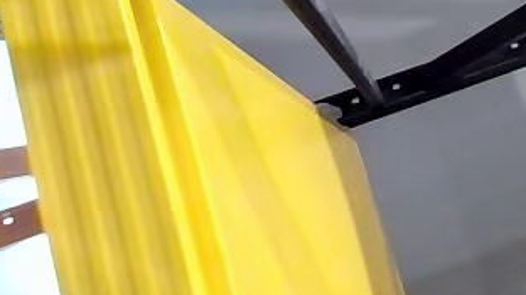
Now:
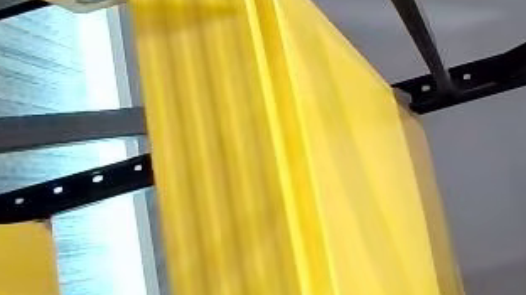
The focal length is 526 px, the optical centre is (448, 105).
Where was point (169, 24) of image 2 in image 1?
[49, 64]
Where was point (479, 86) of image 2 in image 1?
[409, 96]
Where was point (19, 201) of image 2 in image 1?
out of view
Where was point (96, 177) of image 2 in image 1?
[7, 220]
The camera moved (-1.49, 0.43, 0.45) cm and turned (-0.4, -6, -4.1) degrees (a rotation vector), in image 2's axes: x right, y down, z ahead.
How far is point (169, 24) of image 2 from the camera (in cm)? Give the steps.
Same point in image 1: (49, 64)
Lens distortion: small
With the camera's turn undone = (49, 64) rotated by (0.4, 6, 4.1) degrees = (133, 39)
Parallax in x = 133 - 169 = -36 px
Pixels from centre = 133 - 448 = -315 px
Depth = (focal length × move right - pixels from centre × move ahead) / parallax = (526 × (-1.49) - (-315) × 0.45) / (-36) = (-783.74 - (-141.75)) / (-36) = -641.99 / (-36) = 17.8 cm
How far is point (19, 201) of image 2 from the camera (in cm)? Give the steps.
Same point in image 1: out of view, so can't triangulate
Depth ≈ 61.3 cm
